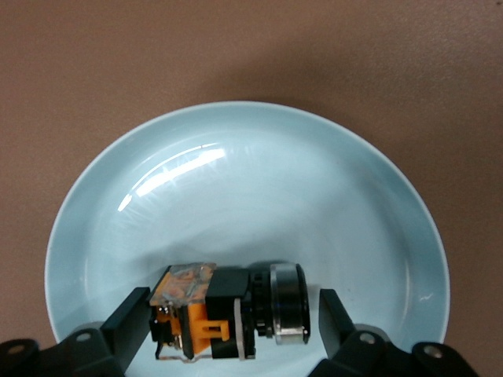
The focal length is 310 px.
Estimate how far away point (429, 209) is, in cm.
14.5
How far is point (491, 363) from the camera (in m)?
0.159
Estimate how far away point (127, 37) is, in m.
0.138
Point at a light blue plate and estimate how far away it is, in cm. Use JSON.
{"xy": [241, 184], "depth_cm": 14.3}
